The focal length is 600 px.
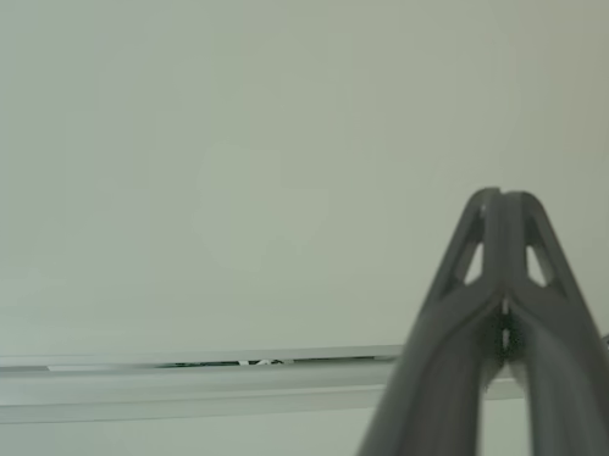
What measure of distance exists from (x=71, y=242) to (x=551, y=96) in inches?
25.34

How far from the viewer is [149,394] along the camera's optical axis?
96.9cm

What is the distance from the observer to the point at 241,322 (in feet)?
3.156

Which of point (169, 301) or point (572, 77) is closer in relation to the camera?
point (572, 77)

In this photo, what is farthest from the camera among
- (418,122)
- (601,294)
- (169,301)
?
(169,301)

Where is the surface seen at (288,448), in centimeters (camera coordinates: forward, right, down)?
(84.1, -1.4, 28.2)

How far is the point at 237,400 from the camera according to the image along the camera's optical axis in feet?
3.033

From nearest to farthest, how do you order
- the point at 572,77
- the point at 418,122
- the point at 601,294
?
the point at 572,77 < the point at 418,122 < the point at 601,294

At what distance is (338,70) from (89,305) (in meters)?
0.524

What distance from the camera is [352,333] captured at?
948 mm

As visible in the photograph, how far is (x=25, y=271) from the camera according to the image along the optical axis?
0.940m

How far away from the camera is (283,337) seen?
968mm

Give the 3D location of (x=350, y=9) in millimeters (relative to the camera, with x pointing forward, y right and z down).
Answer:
(627, 45, -231)

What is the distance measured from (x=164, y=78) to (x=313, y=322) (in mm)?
416

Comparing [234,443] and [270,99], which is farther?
[234,443]

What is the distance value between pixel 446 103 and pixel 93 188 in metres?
0.444

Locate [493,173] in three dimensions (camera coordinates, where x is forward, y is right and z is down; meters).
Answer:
(0.727, 0.234, -0.065)

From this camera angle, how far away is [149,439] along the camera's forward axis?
89.4 centimetres

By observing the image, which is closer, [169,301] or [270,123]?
[270,123]

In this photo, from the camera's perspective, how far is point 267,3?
637 millimetres

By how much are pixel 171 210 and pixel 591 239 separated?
0.557 meters

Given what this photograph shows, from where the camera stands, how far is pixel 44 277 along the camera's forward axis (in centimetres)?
94.4

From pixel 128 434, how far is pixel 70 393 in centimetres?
13.3
